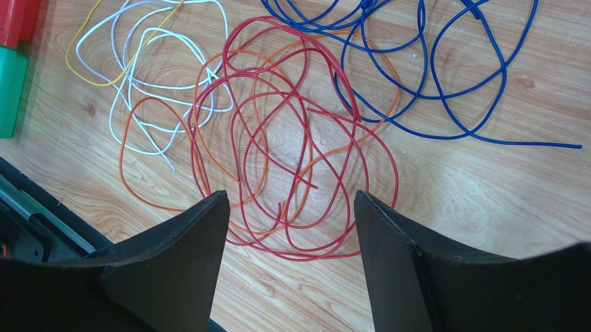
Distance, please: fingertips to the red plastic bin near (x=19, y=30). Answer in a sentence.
The gap between the jaw tips and the red plastic bin near (x=19, y=30) is about 36.6 cm.
